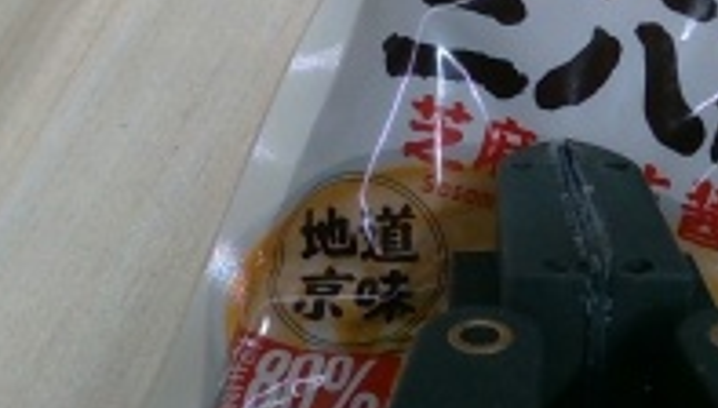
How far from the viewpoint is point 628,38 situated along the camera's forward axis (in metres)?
0.096

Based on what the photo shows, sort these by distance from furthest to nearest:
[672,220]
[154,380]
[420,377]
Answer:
[154,380] → [672,220] → [420,377]

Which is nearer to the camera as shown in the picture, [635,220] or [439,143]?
[635,220]

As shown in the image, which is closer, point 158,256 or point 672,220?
point 672,220

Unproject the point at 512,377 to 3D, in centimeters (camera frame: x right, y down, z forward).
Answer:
(1.2, 1.4, 6.3)

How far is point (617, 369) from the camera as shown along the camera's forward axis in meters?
0.071

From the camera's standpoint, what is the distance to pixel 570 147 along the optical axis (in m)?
0.087

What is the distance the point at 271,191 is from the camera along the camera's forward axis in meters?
0.117

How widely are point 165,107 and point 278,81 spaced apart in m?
0.017

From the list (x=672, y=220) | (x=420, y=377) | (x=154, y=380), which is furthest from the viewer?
(x=154, y=380)

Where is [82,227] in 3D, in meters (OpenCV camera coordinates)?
(-0.038, 0.003, 0.119)

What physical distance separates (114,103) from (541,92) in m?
0.065

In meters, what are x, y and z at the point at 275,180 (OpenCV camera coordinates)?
(-0.011, -0.004, 0.117)

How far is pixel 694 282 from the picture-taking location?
0.226 feet

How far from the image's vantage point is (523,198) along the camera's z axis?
0.081m

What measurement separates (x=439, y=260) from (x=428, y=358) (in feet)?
0.091

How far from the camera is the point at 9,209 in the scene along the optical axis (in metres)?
0.121

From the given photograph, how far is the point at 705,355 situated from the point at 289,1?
3.37 inches

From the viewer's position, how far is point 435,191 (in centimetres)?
9.7

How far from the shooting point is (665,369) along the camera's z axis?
6.7 centimetres

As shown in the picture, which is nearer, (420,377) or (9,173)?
(420,377)

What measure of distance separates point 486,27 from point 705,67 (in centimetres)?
2.9
